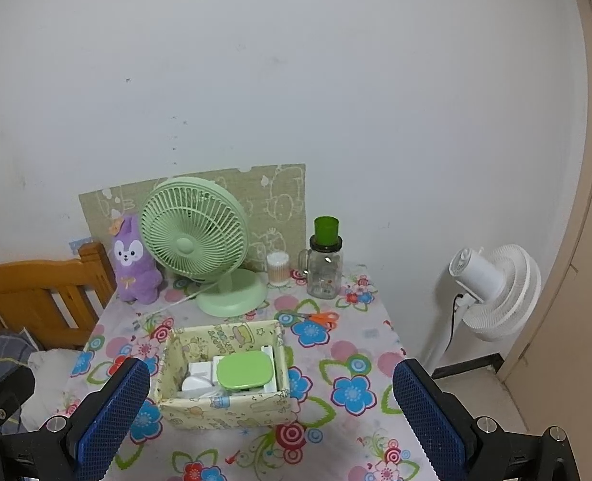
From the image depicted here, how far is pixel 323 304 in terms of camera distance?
662 millimetres

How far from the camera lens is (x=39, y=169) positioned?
55.8 centimetres

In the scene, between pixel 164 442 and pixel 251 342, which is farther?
pixel 251 342

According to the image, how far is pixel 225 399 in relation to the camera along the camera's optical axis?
0.343 metres

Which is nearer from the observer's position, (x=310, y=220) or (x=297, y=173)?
(x=297, y=173)

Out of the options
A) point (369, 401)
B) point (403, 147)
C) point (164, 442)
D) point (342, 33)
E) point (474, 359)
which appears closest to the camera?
point (164, 442)

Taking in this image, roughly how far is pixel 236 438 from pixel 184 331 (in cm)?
20.2

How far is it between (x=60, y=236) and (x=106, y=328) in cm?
33.3

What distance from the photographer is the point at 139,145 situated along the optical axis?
59.6 cm

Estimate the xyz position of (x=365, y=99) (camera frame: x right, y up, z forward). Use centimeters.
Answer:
(16.2, 32.5, 61.2)

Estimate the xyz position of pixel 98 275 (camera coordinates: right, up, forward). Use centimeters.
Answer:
(-55.1, -8.5, 69.0)

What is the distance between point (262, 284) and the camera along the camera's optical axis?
0.709m

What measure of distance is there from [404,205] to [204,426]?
0.684m

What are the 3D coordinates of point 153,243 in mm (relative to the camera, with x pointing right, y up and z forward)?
(-262, -1, 500)

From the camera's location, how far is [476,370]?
4.003 ft

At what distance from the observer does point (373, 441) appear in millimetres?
366

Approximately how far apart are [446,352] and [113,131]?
1.447m

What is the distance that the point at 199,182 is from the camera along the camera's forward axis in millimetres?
460

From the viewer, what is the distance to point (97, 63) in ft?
1.560

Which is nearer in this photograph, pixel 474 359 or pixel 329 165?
pixel 329 165

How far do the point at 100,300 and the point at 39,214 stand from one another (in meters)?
0.331

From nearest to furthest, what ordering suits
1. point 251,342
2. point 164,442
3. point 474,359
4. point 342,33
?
point 164,442, point 251,342, point 342,33, point 474,359

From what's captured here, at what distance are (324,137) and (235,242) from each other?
1.072 feet
